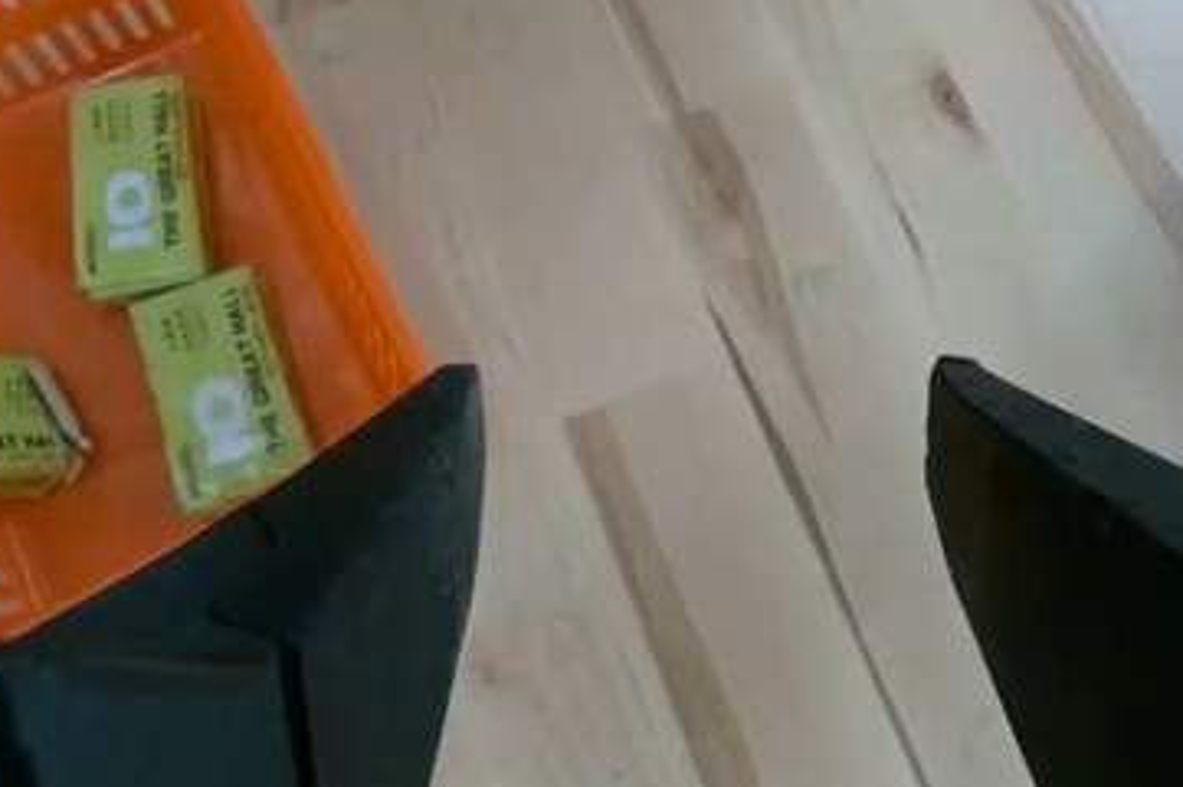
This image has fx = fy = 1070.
Is the green staple box at (132, 119) small enough across to fit a 7 cm opening?
(a) No
(b) Yes

b

For this image, determine the depth of the green staple box at (132, 119).
(a) 6.5 cm
(b) 12.9 cm
(c) 51.7 cm
(d) 25.8 cm

d

